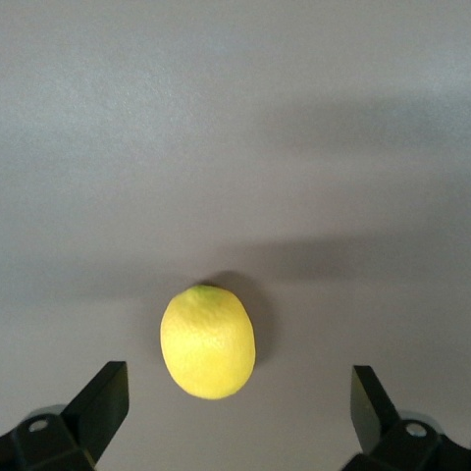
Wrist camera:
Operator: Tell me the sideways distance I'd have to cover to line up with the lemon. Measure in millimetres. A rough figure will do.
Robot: I need to move sideways to line up with the lemon, and the move is 25 mm left.
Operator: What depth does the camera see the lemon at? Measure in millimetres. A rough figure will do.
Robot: The camera's distance to the lemon comes out to 235 mm.
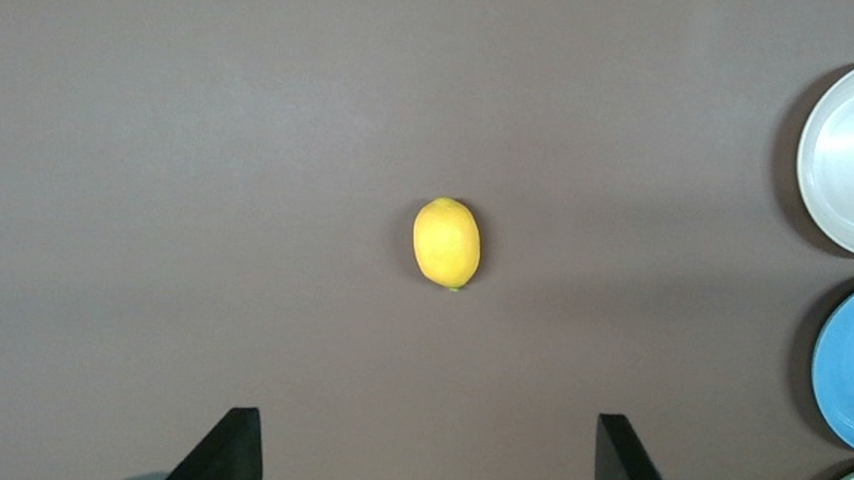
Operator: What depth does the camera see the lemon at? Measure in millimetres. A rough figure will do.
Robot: The camera's distance to the lemon comes out to 522 mm.
